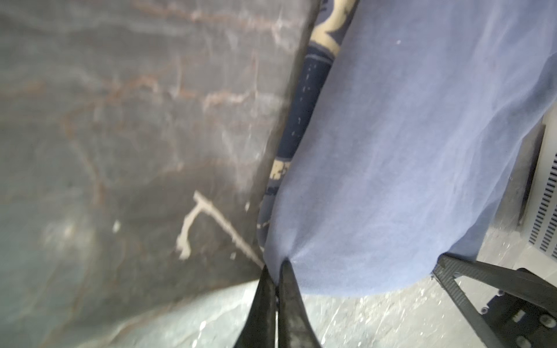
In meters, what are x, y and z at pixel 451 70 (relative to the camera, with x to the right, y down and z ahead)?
(0.069, -0.036, 0.077)

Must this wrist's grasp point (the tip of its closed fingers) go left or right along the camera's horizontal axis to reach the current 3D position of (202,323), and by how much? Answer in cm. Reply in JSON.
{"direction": "left", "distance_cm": 3.3}

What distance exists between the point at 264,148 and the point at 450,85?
0.079 meters

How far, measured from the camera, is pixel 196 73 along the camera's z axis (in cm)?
6.1

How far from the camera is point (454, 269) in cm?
15.7

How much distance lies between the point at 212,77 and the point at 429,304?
32.1 centimetres

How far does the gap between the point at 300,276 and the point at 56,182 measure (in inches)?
3.86

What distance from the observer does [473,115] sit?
93 millimetres

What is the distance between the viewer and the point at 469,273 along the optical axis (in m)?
0.148

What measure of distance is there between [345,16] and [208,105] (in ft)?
0.188

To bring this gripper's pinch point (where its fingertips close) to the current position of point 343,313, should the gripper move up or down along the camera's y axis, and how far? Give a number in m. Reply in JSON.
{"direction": "down", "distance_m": 0.049}

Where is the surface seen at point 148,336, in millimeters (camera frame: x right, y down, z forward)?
(-52, 63, 78)

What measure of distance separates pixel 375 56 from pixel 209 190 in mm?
76

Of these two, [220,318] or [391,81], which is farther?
[220,318]

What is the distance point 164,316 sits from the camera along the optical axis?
7.9 centimetres

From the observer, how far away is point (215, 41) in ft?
0.199

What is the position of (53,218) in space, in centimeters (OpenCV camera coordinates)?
(-6.3, 1.3, 5.5)

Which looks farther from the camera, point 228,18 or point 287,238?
point 287,238

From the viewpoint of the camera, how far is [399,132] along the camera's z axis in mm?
76

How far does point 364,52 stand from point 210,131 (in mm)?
61

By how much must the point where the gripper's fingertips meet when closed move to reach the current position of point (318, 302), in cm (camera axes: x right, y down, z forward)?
(2.6, 2.8, 2.9)

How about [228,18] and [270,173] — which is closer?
[228,18]

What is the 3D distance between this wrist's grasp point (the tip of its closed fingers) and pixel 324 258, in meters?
0.027

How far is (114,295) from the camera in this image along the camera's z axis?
0.224ft

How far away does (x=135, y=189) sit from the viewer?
0.204ft
